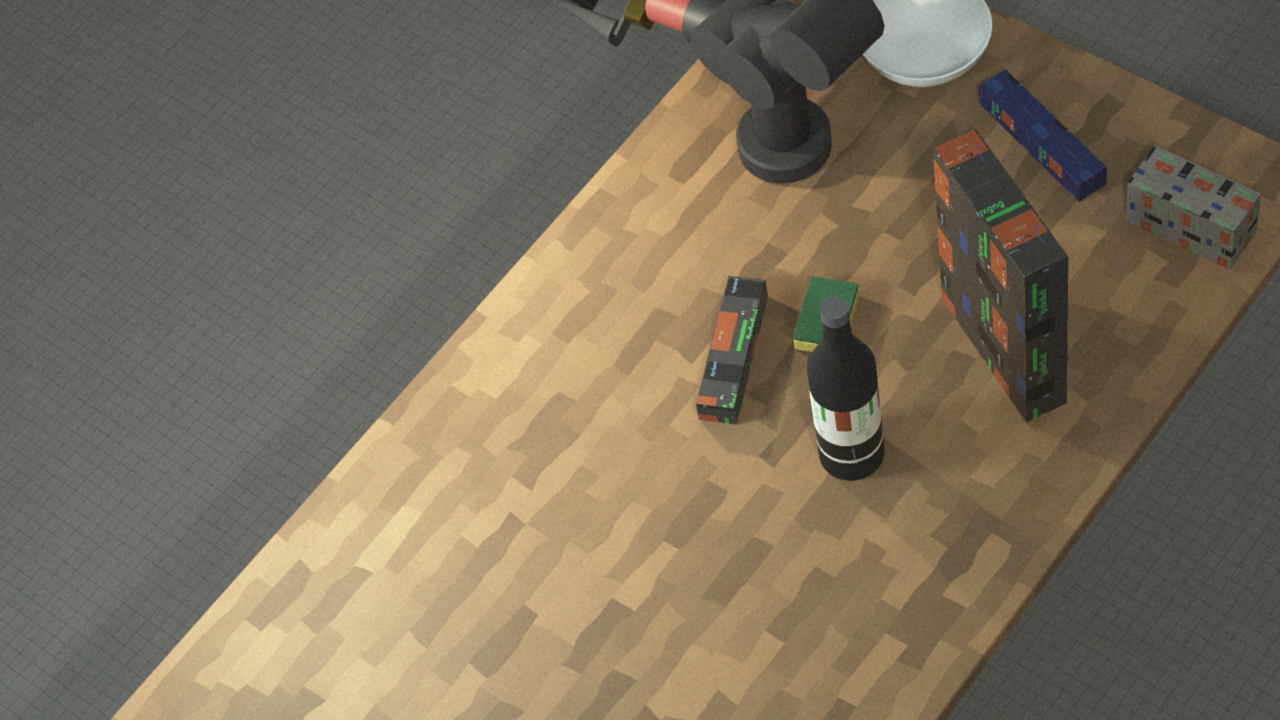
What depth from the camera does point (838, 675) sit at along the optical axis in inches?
114.24

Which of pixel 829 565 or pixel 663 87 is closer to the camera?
pixel 829 565

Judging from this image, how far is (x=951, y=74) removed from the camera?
128.43 inches

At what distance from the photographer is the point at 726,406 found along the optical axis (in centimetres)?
306.5

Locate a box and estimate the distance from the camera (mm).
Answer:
(1002, 274), 2868 mm

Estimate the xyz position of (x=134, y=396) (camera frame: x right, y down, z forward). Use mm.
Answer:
(-778, 56, 4070)

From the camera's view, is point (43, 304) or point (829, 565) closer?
point (829, 565)

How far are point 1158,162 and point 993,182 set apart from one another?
342 mm

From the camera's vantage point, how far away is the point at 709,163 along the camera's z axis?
3.304 meters

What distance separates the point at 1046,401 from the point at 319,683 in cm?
88.6

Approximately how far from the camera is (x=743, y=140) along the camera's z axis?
327.2 centimetres

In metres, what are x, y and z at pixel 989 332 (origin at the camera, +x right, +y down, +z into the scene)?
(0.399, -0.031, 3.019)

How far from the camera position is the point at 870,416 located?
2935 mm

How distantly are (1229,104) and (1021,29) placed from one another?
86.2 cm

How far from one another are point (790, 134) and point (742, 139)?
7.3cm

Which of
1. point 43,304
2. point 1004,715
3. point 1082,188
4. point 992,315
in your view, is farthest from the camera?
point 43,304

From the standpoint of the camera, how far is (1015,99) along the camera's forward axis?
10.666 ft

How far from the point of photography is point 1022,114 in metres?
3.237
